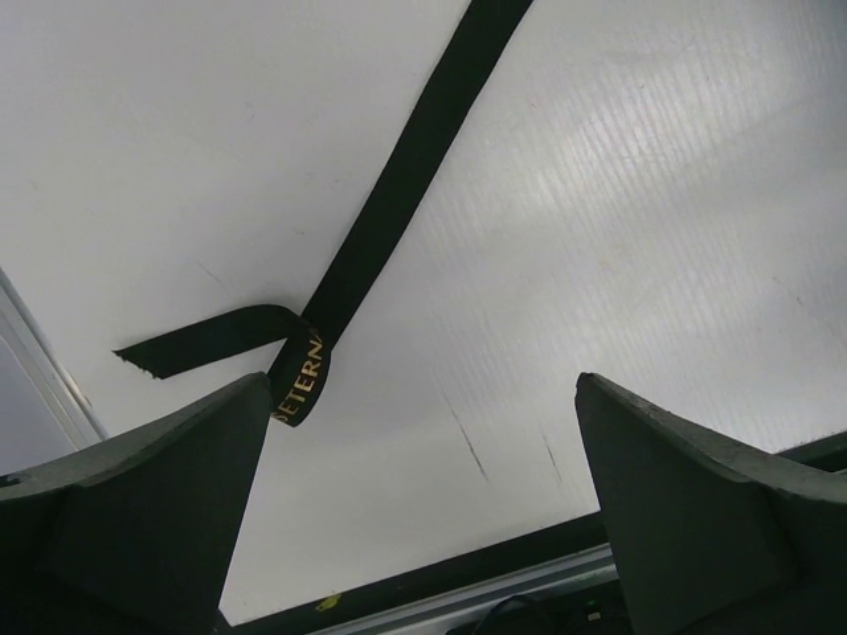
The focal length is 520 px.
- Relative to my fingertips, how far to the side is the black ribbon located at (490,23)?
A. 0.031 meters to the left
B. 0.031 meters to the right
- B
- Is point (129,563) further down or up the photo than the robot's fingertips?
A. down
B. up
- A
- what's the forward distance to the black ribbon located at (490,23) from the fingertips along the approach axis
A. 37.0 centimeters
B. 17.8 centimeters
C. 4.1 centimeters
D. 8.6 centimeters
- B
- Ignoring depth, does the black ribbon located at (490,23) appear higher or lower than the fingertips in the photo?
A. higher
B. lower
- A
